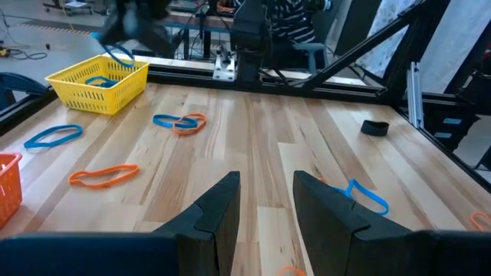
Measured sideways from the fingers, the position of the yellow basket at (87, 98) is 275 mm to the left.
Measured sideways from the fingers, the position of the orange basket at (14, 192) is 246 mm to the left.
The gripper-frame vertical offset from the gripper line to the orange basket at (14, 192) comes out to 80 mm down.
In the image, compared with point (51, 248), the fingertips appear higher.
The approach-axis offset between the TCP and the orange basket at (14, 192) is 118 mm.
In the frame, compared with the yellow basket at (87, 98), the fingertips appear lower.
